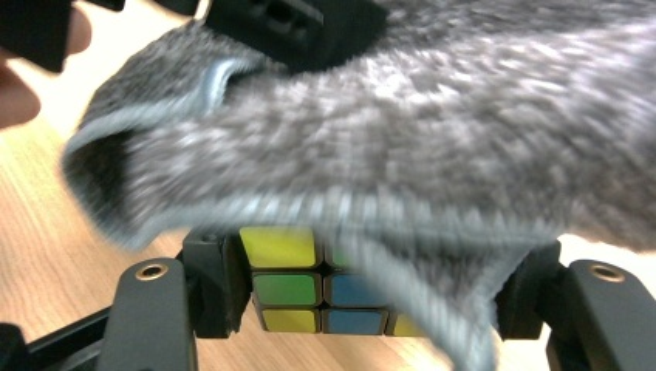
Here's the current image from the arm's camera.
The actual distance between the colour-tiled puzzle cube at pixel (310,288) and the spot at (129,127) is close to 6 centimetres.
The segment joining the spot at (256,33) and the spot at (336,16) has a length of 2 centimetres.
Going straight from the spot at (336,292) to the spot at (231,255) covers 3 centimetres.
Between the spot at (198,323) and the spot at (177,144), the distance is 4 centimetres.
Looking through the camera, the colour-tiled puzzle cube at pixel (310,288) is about 8 centimetres away.
